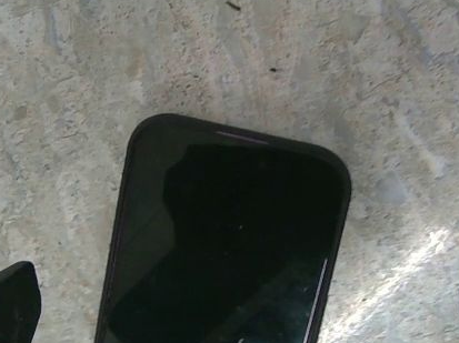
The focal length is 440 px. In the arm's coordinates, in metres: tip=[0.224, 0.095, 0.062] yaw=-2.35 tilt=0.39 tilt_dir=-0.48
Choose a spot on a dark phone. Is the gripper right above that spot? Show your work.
Dark phone: at (219, 272)
Where the gripper would land: (271, 218)
Gap right in the image ≈ -0.018 m
Gap up in the image ≈ -0.020 m
Image right, in the arm's axes = (cos(yaw), sin(yaw)) = (cos(-2.35), sin(-2.35)) = (-0.703, -0.711)
Image up, in the arm's axes = (-sin(yaw), cos(yaw)) = (0.711, -0.703)
Move = gap right × image right + gap up × image up = -0.018 × (-0.703, -0.711) + (-0.020) × (0.711, -0.703) = (-0.002, 0.027) m
New position = tip + move = (0.224, 0.095) + (-0.002, 0.027) = (0.222, 0.122) m
Length of the move = √((-0.002)² + 0.027²) = 0.027 m
Lined up (within 0.02 m)? 0.027 ≥ 0.02, so no
